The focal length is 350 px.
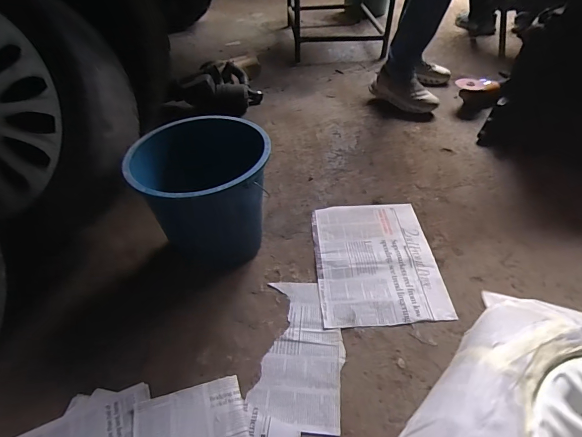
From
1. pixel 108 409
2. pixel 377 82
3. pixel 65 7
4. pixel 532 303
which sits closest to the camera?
pixel 532 303

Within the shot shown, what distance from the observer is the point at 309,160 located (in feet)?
3.850

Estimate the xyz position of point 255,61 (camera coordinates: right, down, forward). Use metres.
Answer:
(-0.177, -0.776, 1.745)

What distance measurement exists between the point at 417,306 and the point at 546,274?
31.9cm

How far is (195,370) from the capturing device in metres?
0.663

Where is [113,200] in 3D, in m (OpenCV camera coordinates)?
(-0.475, -0.047, 0.942)

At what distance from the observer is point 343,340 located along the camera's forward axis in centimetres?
69.6

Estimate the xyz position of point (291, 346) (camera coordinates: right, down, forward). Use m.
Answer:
(0.001, 0.249, 0.687)

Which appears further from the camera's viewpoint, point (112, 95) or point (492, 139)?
point (492, 139)

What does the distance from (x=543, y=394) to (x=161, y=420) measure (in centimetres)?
55.4

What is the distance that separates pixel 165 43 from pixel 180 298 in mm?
806

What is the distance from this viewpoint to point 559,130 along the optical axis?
1092 millimetres

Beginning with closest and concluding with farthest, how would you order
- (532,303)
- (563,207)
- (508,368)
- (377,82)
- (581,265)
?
(508,368) → (532,303) → (581,265) → (563,207) → (377,82)

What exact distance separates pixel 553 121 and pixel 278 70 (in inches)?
49.74

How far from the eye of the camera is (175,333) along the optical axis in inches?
29.24

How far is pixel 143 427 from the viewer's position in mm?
592

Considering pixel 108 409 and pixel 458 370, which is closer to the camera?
pixel 458 370

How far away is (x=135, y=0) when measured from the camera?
96.6 centimetres

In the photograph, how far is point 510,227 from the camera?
92.5 centimetres

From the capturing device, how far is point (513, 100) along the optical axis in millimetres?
1145

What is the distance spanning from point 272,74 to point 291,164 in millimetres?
876

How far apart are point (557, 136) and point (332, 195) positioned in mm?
734

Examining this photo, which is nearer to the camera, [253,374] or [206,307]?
[253,374]
